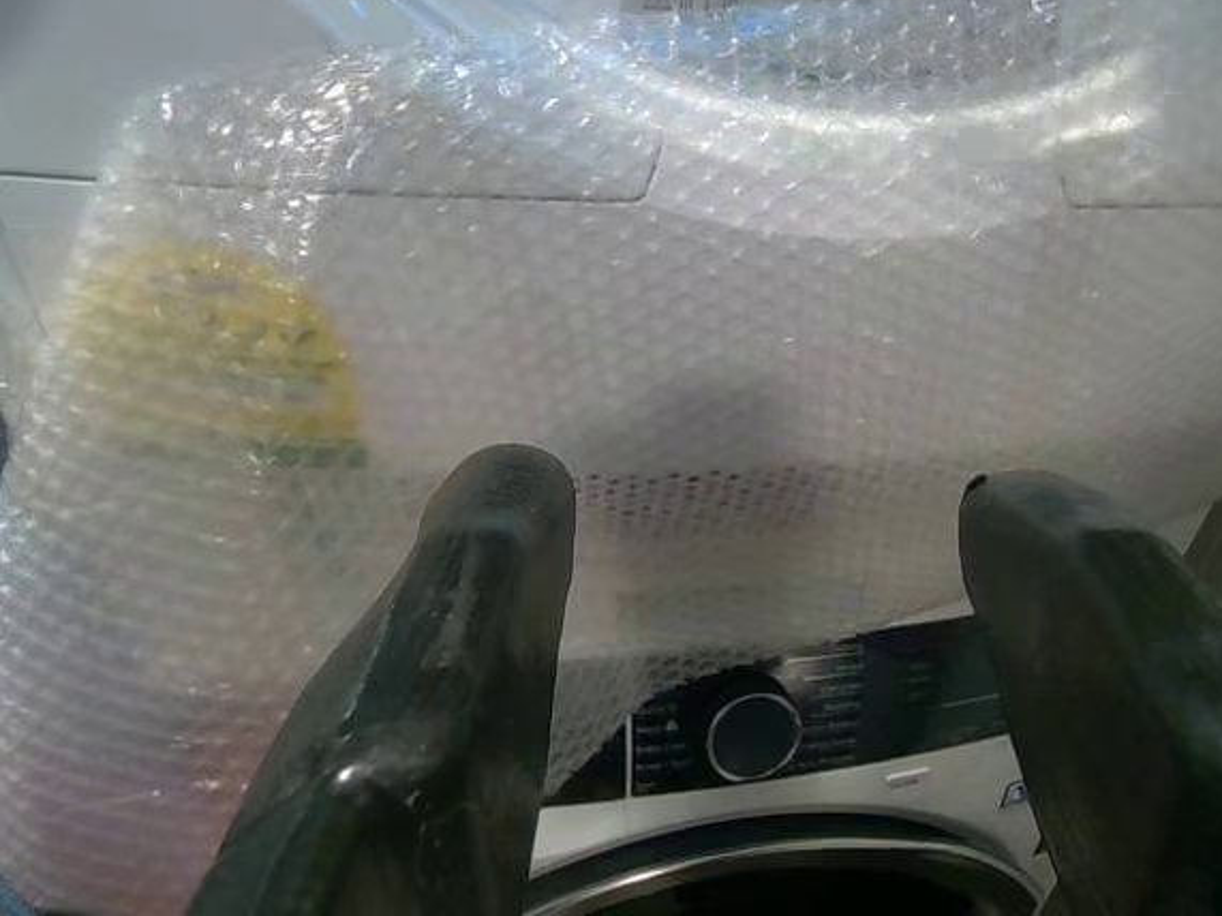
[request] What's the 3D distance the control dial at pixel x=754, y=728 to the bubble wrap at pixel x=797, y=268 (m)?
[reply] 0.255 m.
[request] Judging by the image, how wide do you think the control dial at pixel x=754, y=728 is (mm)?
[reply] 48 mm.
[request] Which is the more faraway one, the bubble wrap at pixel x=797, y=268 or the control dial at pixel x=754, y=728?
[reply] The control dial.
